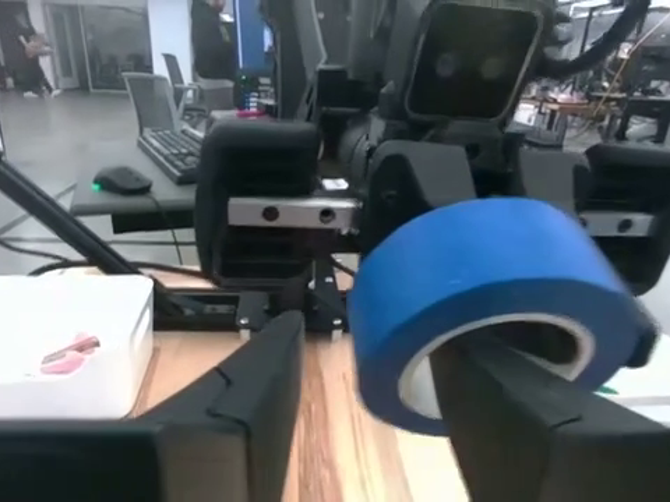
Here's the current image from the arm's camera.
How far does the spot at 60,170 lie from the point of view of this shot? Reply in plain English.
From the lens, the spot at 60,170 is about 12.4ft away.

How far does the spot at 55,85 lie from the point of view of this shot? Reply in plain English.
From the lens, the spot at 55,85 is about 15.1ft away.

How far does the spot at 623,80 lie from the point of view of this shot? Reply in plain English.
From the lens, the spot at 623,80 is about 13.6ft away.

How far does the spot at 159,162 lie from the point of view of this shot? Reply in plain English.
From the lens, the spot at 159,162 is about 3.2ft away.

How far does the spot at 464,184 lie from the point of view of this shot? Reply in plain English.
From the lens, the spot at 464,184 is about 0.5ft away.

